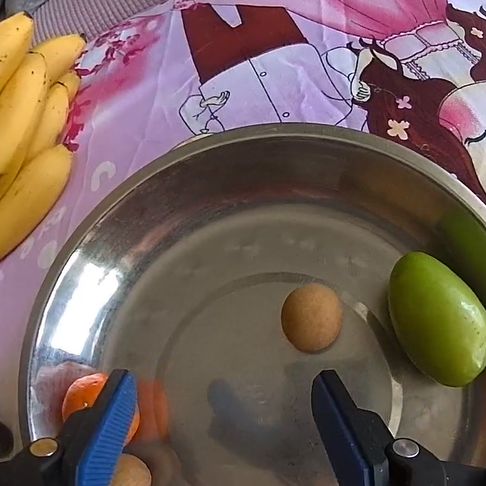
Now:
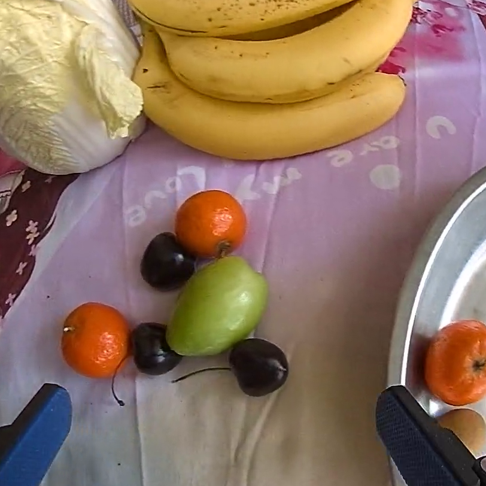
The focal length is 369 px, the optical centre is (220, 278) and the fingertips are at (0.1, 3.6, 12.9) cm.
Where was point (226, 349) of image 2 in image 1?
out of view
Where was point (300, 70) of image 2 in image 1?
out of view
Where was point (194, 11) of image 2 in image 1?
out of view
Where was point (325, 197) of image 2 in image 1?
[15, 289]
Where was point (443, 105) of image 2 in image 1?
[109, 147]
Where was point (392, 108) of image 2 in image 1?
[59, 181]
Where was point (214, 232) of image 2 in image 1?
out of view
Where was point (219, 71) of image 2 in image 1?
out of view
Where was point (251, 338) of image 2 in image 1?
out of view
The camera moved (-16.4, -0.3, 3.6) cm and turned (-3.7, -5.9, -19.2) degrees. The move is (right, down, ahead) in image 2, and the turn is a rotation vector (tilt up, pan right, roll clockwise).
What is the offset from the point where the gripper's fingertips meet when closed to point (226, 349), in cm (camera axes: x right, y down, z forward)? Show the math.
Same point in image 1: out of view, so can't triangulate
Depth by eye ≈ 17.1 cm
Right of the camera = (x - centre x) * depth / focal length = (226 - 220) * 17.1 / 369 = 0.3 cm
Down from the camera = (y - centre y) * depth / focal length = (349 - 278) * 17.1 / 369 = 3.3 cm
From the fingertips = (right, down, depth) - fingertips = (0.3, 3.3, 17.1) - (0.1, 3.6, 12.9) = (0.2, -0.3, 4.2) cm
Between the fingers? no
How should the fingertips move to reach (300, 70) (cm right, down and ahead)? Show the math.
Same point in image 1: out of view, so can't triangulate
Depth by eye ≈ 16.6 cm
Right of the camera ≈ 4.2 cm
Down from the camera ≈ -10.8 cm
From the fingertips = (right, down, depth) - fingertips = (4.2, -10.8, 16.6) - (0.1, 3.6, 12.9) = (4.1, -14.4, 3.7) cm
Between the fingers? no
